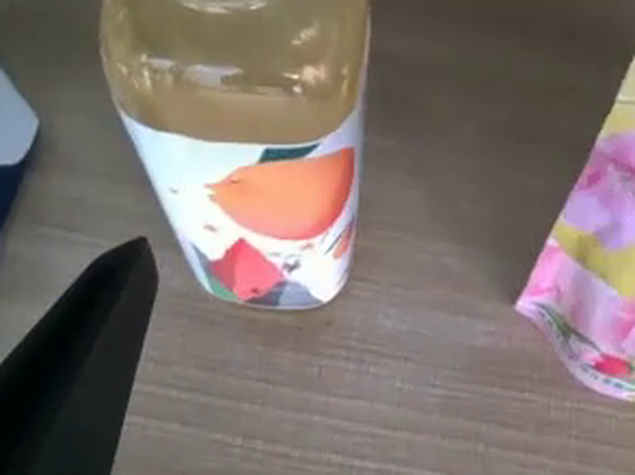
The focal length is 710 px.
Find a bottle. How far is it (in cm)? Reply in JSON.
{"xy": [234, 3], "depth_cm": 14.1}
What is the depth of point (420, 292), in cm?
28.5
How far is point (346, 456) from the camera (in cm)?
26.1
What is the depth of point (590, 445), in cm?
26.8
